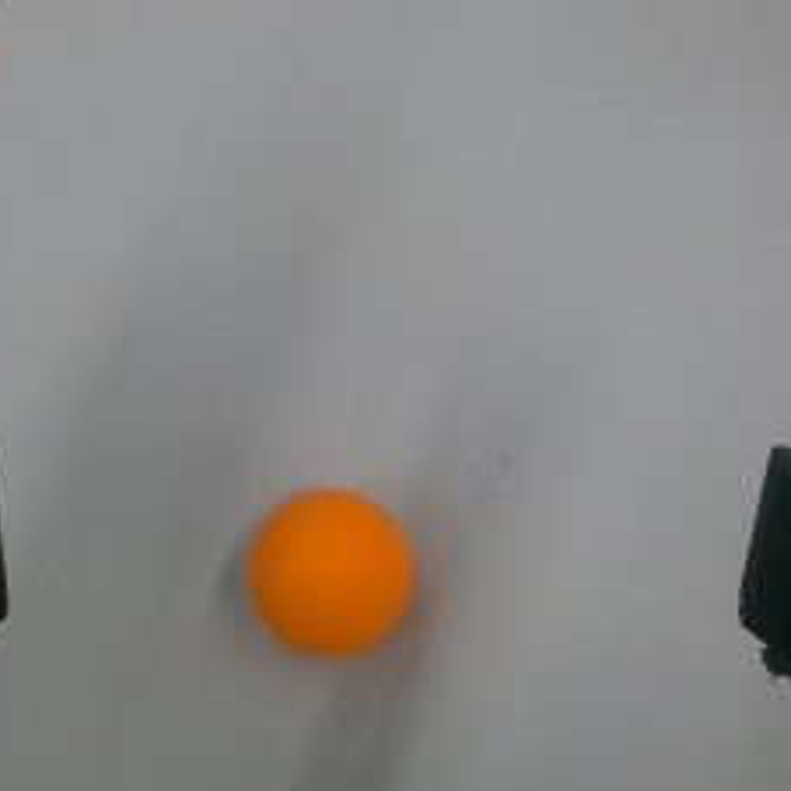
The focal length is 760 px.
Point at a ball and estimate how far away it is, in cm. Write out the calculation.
Position in the image: (327, 572)
Endpoints: (329, 488), (329, 656)
Size in the image = 656 - 488 = 168 px
True size: about 4.0 cm
Depth = focal length * true size / size in the image = 760 * 4.0 / 168 = 18.1 cm
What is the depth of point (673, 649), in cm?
19.0
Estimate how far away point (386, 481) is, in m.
0.22
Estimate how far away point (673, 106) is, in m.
0.23
